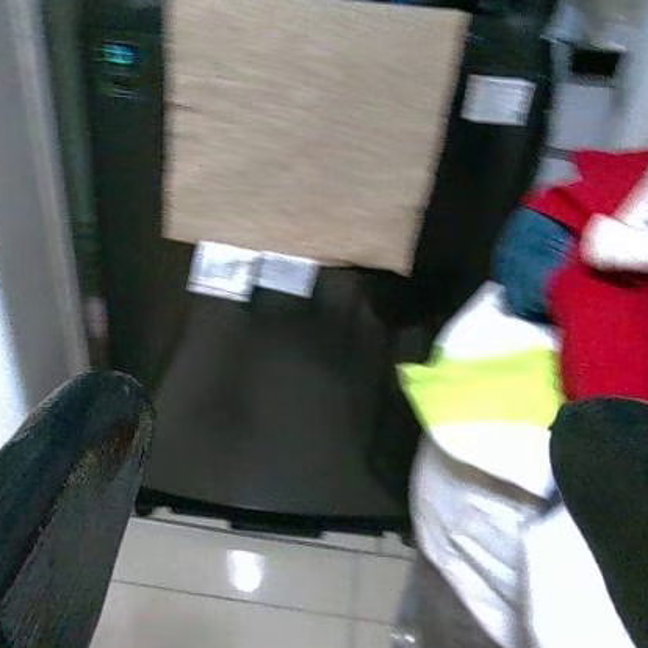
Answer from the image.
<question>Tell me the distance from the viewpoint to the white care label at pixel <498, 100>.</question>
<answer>Around 65.6 cm</answer>
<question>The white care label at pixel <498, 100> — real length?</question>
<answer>Around 6.9 cm</answer>
